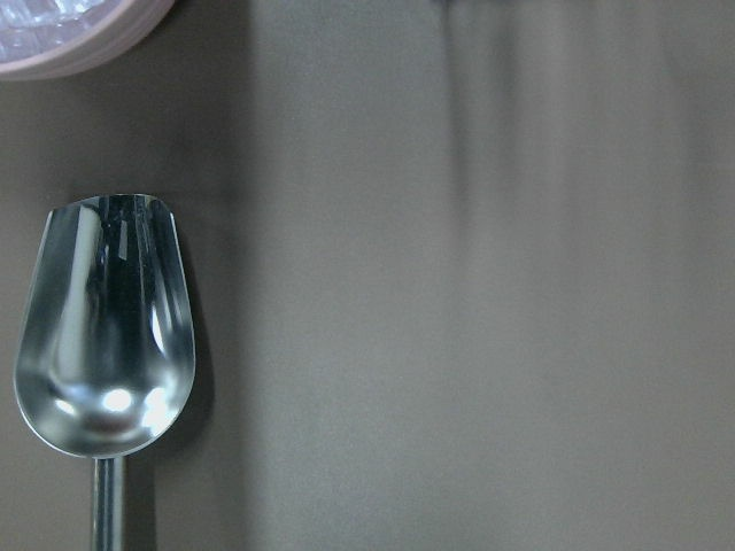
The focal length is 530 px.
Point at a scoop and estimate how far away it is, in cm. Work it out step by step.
Pixel: (106, 361)
Opposite edges: (19, 353), (191, 386)
Span in pixels = √((191 − 19)² + (386 − 353)²) = 175 px
Physical span ≈ 9.2 cm
Depth = focal length × physical span / span in pixels = 530 × 9.2 / 175 = 27.9 cm
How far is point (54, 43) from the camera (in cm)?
24.0
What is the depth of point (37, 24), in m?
0.244
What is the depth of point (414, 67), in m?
0.321
